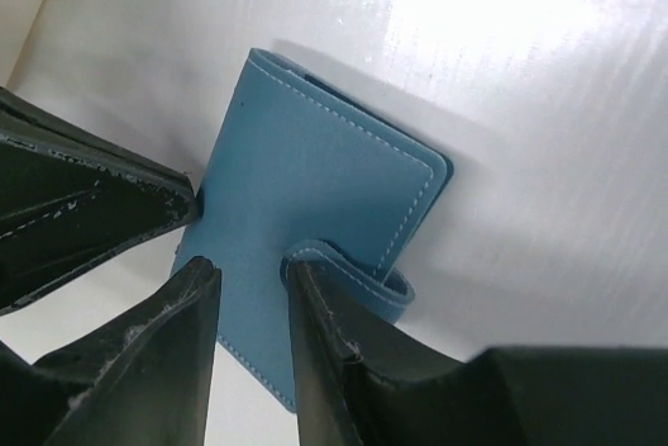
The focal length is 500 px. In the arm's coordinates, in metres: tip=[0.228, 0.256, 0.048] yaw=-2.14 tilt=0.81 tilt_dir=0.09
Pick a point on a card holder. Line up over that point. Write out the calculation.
Card holder: at (310, 179)
Spot straight below the gripper: (290, 244)
Gap right in the image ≈ 0.007 m
Gap up in the image ≈ 0.024 m
Image right, in the arm's axes = (cos(yaw), sin(yaw)) = (cos(-2.14), sin(-2.14)) = (-0.539, -0.842)
Image up, in the arm's axes = (-sin(yaw), cos(yaw)) = (0.842, -0.539)
Move = gap right × image right + gap up × image up = 0.007 × (-0.539, -0.842) + 0.024 × (0.842, -0.539) = (0.016, -0.019) m
Target = tip + move = (0.228, 0.256) + (0.016, -0.019) = (0.244, 0.237) m
Length of the move = √(0.016² + (-0.019)²) = 0.025 m
Lined up before the move (within 0.02 m)? 0.025 ≥ 0.02, so no
